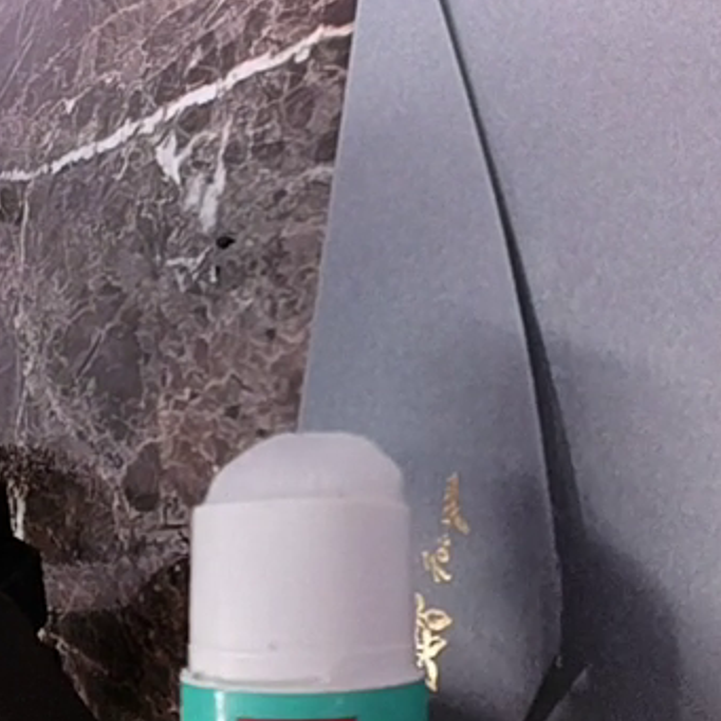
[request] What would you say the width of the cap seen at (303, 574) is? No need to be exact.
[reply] 19mm
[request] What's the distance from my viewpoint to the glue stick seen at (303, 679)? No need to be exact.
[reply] 55mm
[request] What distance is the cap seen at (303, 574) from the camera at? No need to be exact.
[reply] 57mm
